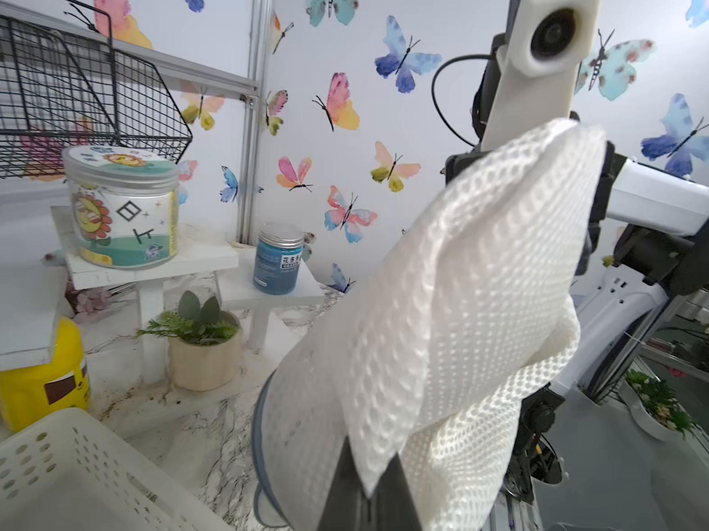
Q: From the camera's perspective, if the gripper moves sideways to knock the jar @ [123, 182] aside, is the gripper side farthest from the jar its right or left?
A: right
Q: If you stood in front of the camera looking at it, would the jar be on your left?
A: no
